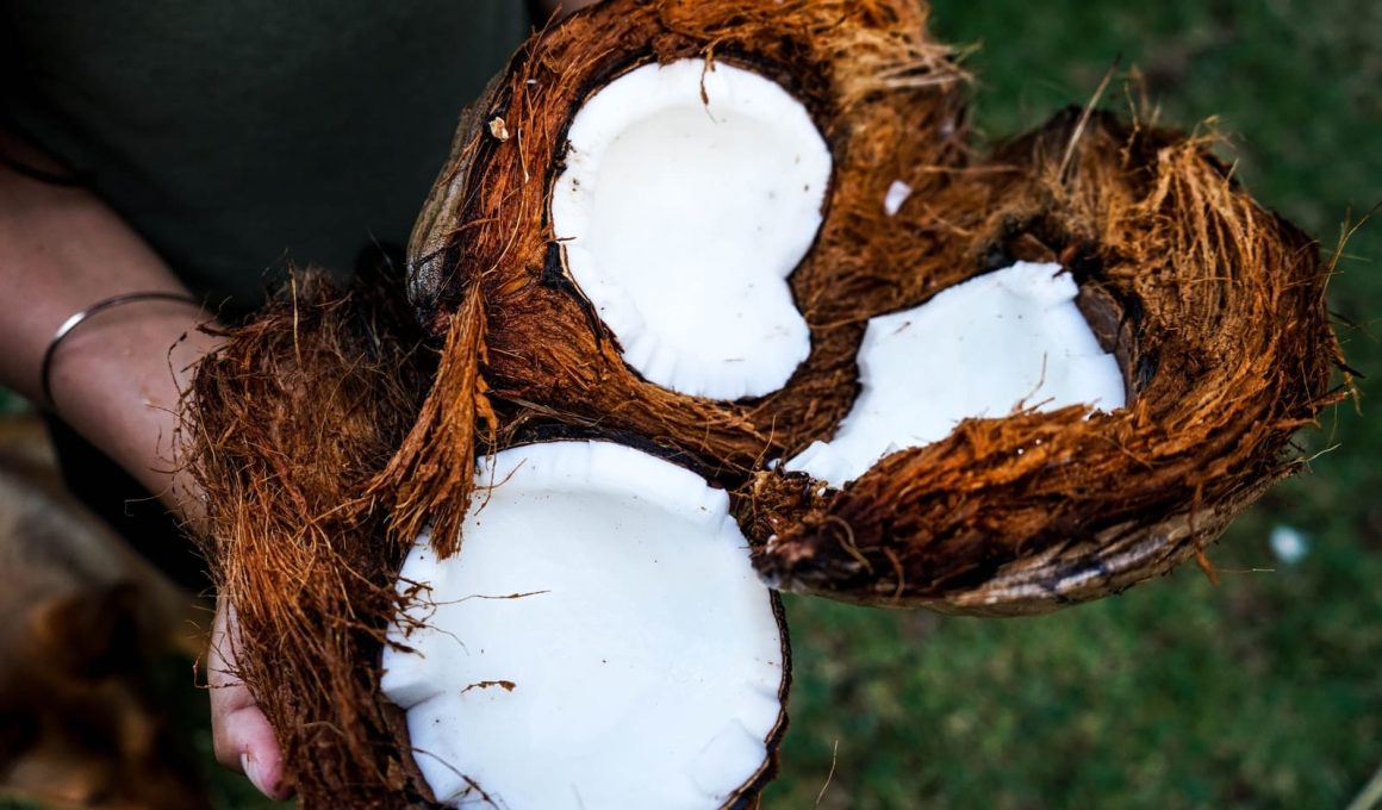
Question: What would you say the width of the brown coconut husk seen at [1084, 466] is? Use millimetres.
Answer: Approximately 167 mm.

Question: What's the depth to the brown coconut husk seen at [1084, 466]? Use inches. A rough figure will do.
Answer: Approximately 17 in.

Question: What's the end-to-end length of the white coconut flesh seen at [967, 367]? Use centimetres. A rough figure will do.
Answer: Approximately 11 cm.

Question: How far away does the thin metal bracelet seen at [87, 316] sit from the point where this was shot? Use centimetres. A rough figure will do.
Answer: Approximately 51 cm.

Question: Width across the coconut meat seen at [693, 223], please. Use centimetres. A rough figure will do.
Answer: Approximately 9 cm.

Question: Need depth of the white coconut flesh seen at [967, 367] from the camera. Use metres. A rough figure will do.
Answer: Approximately 0.50 m.

